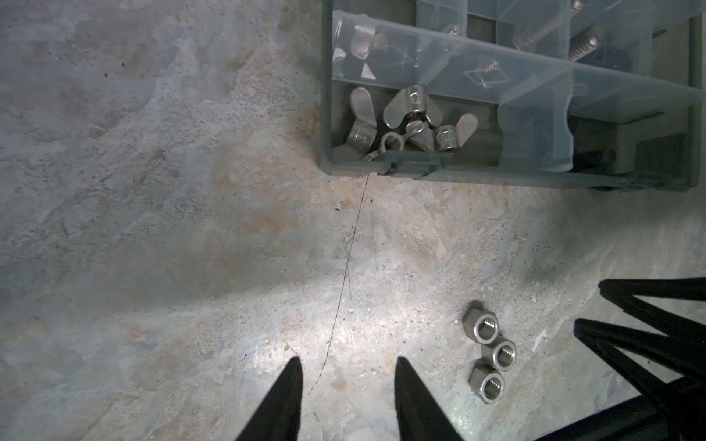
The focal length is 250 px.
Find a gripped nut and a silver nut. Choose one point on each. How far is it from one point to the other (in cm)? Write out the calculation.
Gripped nut: at (481, 326), depth ≈ 20.3 cm
Silver nut: at (486, 382), depth ≈ 20.4 cm
Difference across the image ≈ 4.3 cm
Depth difference = 20.4 - 20.3 = 0.1 cm
Distance = sqrt(difference across the image^2 + depth difference^2) = sqrt(4.3^2 + 0.1^2) = 4.3 cm
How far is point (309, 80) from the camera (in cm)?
17.4
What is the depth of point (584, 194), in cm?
23.3
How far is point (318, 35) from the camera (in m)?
0.175
